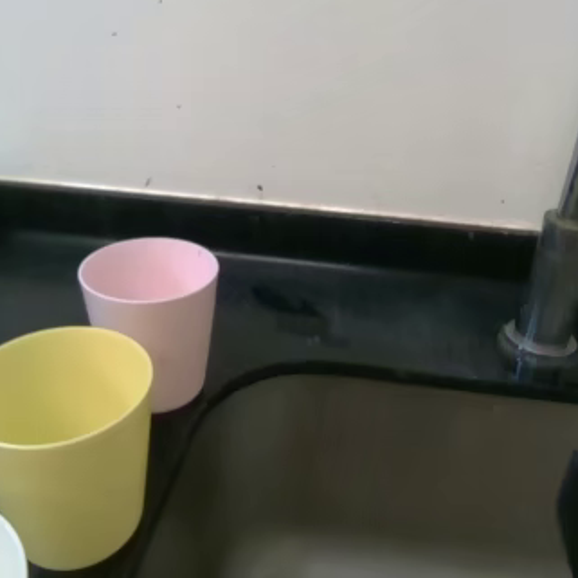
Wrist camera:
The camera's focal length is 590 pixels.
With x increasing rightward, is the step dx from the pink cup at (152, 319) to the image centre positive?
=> Yes.
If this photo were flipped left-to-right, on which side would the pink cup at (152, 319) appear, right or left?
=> Right.
